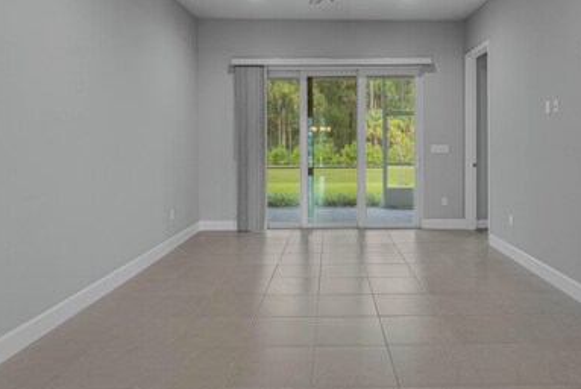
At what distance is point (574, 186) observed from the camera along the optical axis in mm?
3432

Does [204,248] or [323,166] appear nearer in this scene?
[204,248]

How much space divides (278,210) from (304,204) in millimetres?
422

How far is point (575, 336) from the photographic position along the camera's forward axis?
9.29 ft

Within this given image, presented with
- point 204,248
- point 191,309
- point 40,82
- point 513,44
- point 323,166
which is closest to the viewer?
point 40,82

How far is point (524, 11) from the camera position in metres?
4.19

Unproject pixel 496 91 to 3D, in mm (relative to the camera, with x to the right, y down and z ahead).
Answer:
(2423, -1203, 4964)

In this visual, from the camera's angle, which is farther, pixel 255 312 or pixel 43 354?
pixel 255 312

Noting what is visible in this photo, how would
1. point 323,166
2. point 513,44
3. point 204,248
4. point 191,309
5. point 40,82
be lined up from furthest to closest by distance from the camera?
point 323,166 → point 204,248 → point 513,44 → point 191,309 → point 40,82

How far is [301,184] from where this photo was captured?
21.8 ft

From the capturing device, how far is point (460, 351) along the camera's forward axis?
269 cm

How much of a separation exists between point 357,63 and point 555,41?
2.98 m

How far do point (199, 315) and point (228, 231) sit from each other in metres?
3.15

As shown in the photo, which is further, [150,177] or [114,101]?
[150,177]

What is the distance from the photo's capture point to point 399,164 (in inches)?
257

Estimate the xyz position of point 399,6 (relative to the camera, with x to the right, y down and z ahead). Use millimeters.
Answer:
(1416, -2423, 5484)

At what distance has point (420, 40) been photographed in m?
6.19

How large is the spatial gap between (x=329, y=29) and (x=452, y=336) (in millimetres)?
4667

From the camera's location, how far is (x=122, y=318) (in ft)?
11.4

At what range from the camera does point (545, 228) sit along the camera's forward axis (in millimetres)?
3947

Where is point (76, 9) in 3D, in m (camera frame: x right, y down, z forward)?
(-1.59, -1.40, 3.42)

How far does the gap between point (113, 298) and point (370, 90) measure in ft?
14.2

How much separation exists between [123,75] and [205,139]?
2.34m
